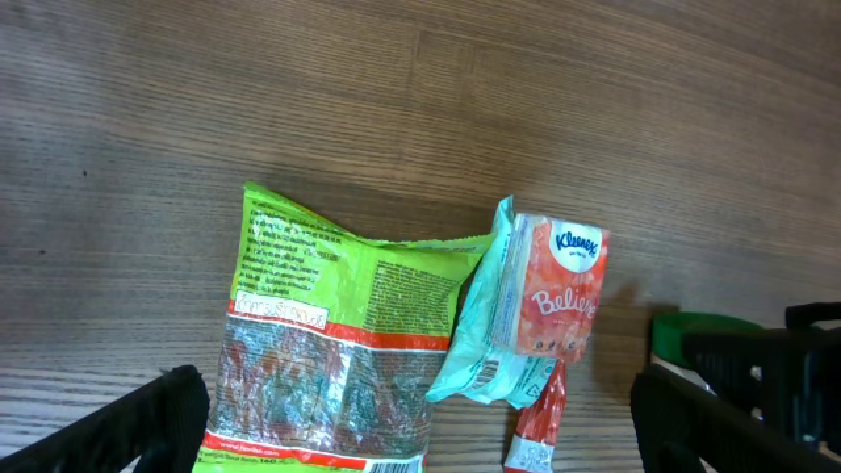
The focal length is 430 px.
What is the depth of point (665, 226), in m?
0.321
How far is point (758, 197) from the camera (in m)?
0.345
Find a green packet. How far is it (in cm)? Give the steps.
Location: (343, 297)
Opposite edges: (225, 327), (439, 367)
Span in pixels = √((439 − 225)² + (367 − 327)²) = 218 px
Physical span ≈ 12.1 cm
Distance from the camera = focal length × physical span / span in pixels = 430 × 12.1 / 218 = 23.9 cm
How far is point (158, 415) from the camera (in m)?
0.078
